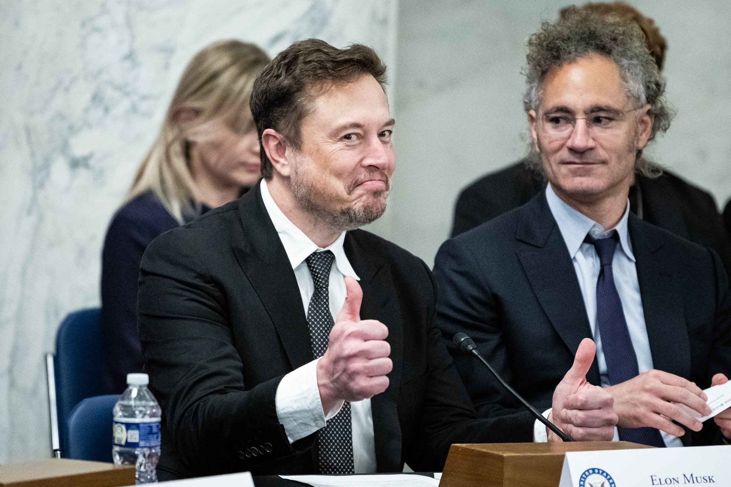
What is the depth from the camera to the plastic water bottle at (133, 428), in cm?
492.6
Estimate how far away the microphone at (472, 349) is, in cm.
501.5
